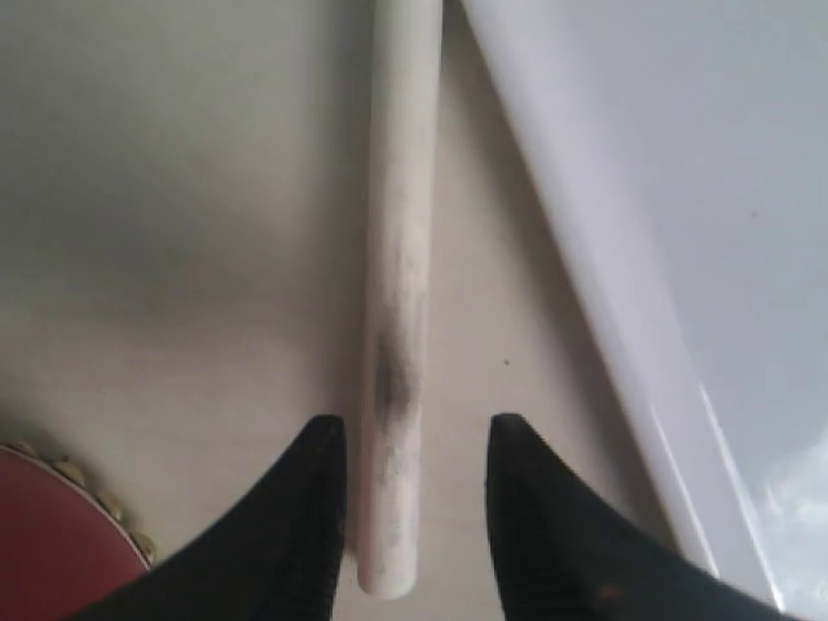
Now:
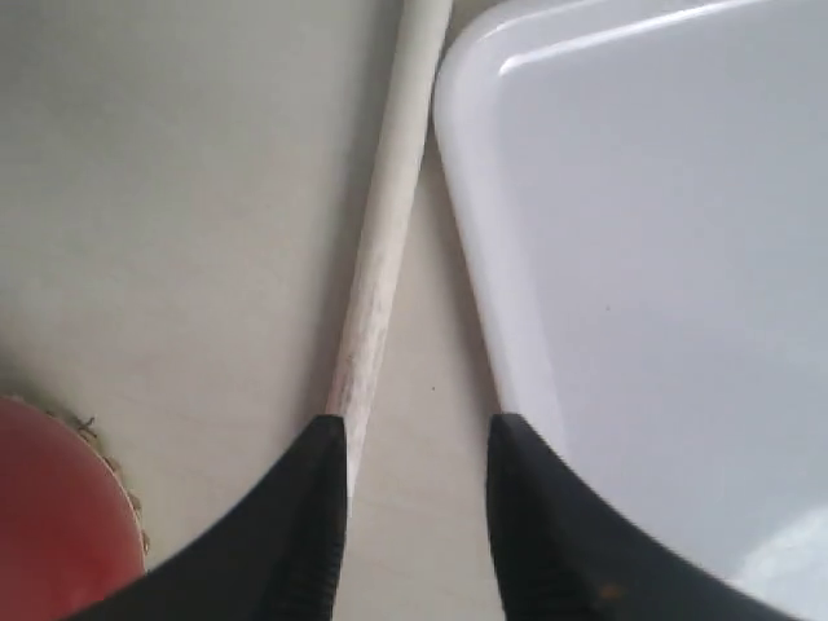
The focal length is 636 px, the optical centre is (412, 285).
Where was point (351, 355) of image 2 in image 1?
[382, 336]
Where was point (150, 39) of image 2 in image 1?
out of view
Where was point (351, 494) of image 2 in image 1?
[412, 514]
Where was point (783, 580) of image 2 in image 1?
out of view
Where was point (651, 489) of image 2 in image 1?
out of view
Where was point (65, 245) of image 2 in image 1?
out of view
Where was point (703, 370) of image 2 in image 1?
out of view
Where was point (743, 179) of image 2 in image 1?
out of view
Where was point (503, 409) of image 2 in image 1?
[606, 381]
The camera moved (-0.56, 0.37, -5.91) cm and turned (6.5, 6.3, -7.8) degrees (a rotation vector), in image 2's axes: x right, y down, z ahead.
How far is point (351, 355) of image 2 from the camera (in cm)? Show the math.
Match in image 1: (382, 336)
Lens distortion: small
With the camera's turn undone = (382, 336) rotated by (-6.5, -6.3, 7.8) degrees = (299, 401)
Disparity in x = 299 - 351 = -52 px
Pixels from centre = 299 - 412 = -113 px
Depth = (focal length * move right - pixels from centre * move ahead) / disparity = (636 * (-0.56) - (-113) * (-5.91)) / (-52) = (-356.16 - 667.83) / (-52) = -1023.99 / (-52) = 19.7 cm
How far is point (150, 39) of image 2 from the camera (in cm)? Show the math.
Match in image 1: out of view, so can't triangulate
Depth ~ 19.4 cm
